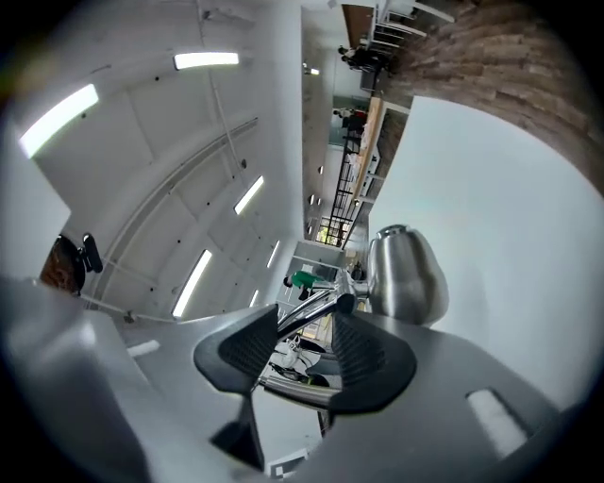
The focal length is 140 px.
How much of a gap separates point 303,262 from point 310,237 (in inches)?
41.92

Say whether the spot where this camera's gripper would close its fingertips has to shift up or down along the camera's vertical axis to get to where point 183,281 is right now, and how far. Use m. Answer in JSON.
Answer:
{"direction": "down", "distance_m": 0.902}

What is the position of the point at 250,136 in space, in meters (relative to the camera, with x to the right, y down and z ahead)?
(-1.477, -2.691, 3.161)

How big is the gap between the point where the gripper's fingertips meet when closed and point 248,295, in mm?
6437

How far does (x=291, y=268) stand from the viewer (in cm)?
554.9

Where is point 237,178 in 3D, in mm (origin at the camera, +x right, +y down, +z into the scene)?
(-1852, -1582, 3443)

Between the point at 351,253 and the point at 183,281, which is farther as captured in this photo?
the point at 351,253

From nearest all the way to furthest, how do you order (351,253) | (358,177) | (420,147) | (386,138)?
(420,147) < (358,177) < (386,138) < (351,253)

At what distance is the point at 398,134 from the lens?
2.186 metres

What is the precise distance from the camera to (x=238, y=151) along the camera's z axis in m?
2.982

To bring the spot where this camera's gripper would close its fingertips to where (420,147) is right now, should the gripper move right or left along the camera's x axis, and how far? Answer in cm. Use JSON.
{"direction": "right", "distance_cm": 35.7}

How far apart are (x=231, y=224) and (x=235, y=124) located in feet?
8.526

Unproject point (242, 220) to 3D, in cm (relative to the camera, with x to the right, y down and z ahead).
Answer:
(-204.8, -54.9, 428.8)

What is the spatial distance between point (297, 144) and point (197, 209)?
3.024 m

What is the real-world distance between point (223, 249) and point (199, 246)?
899mm

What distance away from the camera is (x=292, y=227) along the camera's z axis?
259.57 inches

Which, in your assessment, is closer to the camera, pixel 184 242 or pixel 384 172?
pixel 184 242

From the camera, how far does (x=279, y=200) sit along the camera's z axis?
5.553 m

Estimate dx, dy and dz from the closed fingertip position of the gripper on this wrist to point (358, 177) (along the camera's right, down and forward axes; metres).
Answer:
(0.657, -0.799, 1.534)

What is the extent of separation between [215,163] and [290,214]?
3766mm

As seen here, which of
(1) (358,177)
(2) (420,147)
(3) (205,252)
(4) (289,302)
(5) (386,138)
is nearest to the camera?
(2) (420,147)

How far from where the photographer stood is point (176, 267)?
220.6 cm

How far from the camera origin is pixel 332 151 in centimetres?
497.4

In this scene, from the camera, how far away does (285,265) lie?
5.586 m

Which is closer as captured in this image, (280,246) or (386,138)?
(386,138)

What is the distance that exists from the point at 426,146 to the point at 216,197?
3689 millimetres

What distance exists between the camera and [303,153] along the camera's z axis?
3780 millimetres
